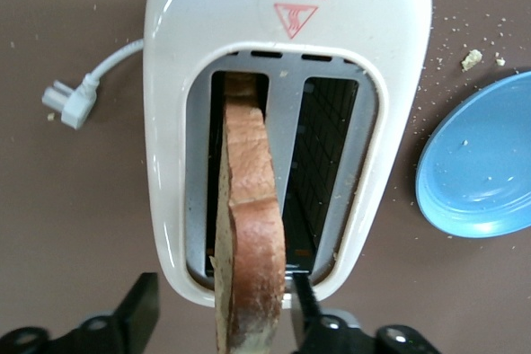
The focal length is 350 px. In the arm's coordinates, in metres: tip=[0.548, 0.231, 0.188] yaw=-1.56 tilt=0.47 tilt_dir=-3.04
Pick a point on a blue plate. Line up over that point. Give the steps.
Blue plate: at (473, 170)
Spot straight below the gripper: (225, 288)
Gap right in the image ≈ 0.267 m
Gap up in the image ≈ -0.076 m, after correcting for the viewing angle (in raw pixels, the point is above the landing spot)
Image right, in the arm's axes = (cos(yaw), sin(yaw)) = (cos(-1.56), sin(-1.56)) = (0.011, -1.000)
Image up, in the arm's axes = (-sin(yaw), cos(yaw)) = (1.000, 0.011)
Move = gap right · image right + gap up · image up = 0.267 · (0.011, -1.000) + (-0.076) · (1.000, 0.011) = (-0.073, -0.268) m
New position = tip + move = (0.548, 0.231) + (-0.073, -0.268) = (0.475, -0.037) m
Length of the move = √((-0.073)² + (-0.268)²) = 0.278 m
Lined up before moving (within 0.02 m)? 0.278 ≥ 0.02, so no
